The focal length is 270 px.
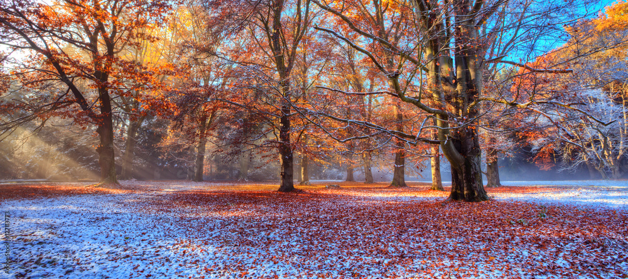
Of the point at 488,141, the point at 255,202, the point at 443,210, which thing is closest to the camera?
the point at 443,210

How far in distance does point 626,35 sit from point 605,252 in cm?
804

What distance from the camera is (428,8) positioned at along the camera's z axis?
6957mm

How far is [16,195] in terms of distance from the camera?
30.2 ft

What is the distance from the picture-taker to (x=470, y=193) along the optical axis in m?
7.88

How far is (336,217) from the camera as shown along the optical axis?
21.6 feet

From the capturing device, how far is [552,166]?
30297 millimetres

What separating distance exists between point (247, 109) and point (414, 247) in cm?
730

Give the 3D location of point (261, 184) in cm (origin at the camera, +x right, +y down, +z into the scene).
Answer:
(-424, 363, 2220)

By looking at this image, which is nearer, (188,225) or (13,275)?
(13,275)

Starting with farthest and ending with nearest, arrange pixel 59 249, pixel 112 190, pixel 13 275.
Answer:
pixel 112 190, pixel 59 249, pixel 13 275

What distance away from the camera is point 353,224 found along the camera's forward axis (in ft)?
18.9

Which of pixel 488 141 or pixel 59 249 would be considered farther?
pixel 488 141

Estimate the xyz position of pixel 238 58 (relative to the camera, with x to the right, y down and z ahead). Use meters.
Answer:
(-4.05, -4.39, 14.80)

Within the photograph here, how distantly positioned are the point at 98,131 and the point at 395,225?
15.0m

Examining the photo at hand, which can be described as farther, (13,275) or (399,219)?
(399,219)

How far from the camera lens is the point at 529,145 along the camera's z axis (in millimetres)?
24281

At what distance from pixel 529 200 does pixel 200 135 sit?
531 inches

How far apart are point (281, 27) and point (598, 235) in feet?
38.5

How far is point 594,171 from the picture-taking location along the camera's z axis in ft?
85.1

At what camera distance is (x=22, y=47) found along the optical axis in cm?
1091

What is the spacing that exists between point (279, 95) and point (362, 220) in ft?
13.5

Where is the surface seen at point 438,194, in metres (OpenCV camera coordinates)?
(5.45, 2.41, 12.05)
